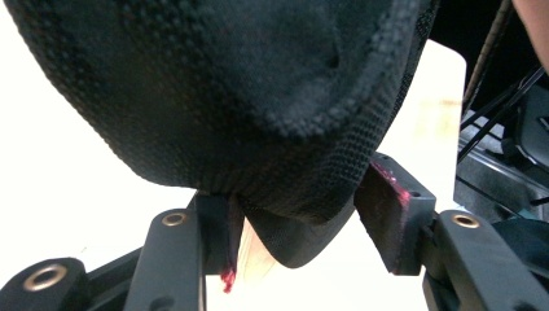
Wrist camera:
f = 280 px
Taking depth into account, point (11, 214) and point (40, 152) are 5.8cm apart.
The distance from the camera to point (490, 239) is 6.2cm.
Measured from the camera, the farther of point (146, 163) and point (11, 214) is point (11, 214).
